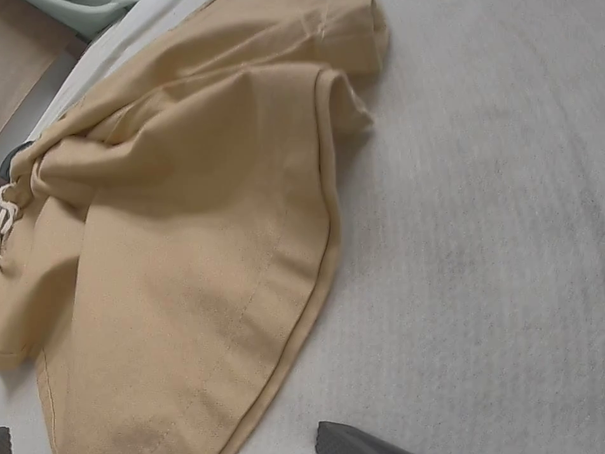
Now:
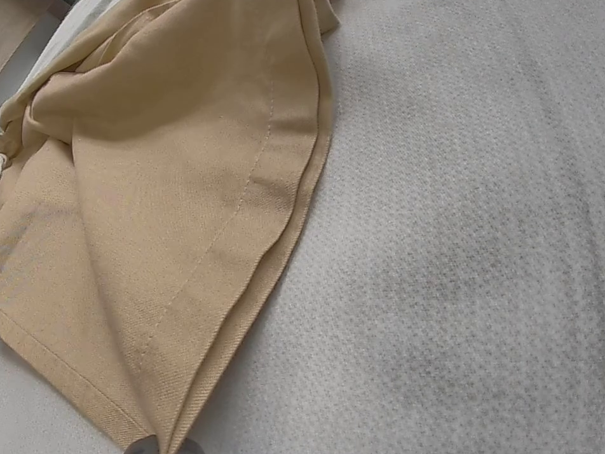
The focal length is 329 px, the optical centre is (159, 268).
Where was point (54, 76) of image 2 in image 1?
[65, 140]
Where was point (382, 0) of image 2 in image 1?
[427, 101]
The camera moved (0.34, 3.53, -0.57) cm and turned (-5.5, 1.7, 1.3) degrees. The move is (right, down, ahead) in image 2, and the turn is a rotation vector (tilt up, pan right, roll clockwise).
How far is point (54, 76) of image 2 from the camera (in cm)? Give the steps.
Match in image 1: (65, 140)
Lens distortion: too large to triangulate
Depth by eye ≈ 21.7 cm
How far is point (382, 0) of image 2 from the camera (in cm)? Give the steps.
Match in image 1: (427, 101)
Lens distortion: too large to triangulate
Depth by eye ≈ 8.9 cm
